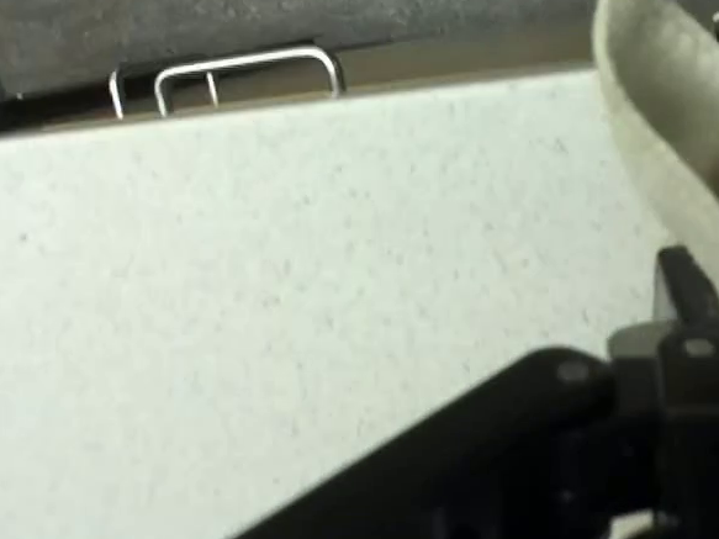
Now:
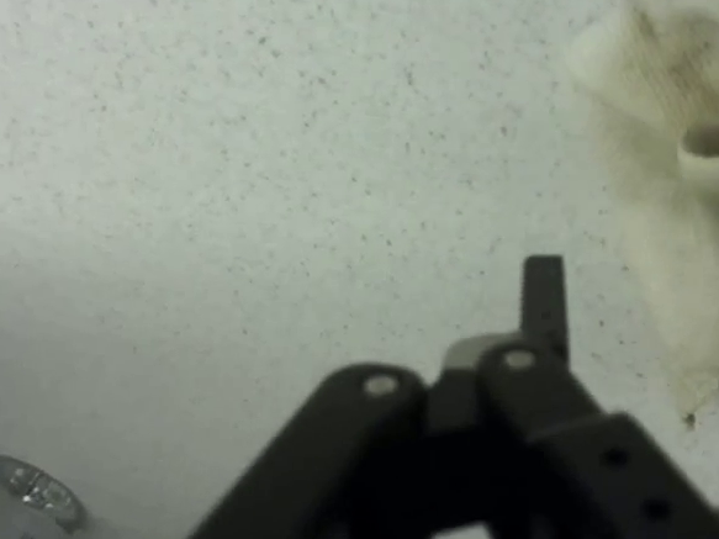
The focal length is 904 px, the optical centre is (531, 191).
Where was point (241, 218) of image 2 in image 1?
out of view
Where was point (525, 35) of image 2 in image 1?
out of view
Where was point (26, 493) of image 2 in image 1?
out of view
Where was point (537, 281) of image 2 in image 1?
on the gripper
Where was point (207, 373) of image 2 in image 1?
out of view
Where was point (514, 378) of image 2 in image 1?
on the gripper
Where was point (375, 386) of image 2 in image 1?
on the gripper
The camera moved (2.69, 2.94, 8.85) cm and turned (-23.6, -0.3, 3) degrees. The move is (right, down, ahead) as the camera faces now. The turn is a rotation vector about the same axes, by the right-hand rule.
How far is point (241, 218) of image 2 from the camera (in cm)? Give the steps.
Same point in image 1: out of view, so can't triangulate
Estimated depth ≈ 35.0 cm
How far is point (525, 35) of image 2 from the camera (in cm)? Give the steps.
Same point in image 1: out of view, so can't triangulate
Estimated depth ≈ 25.8 cm
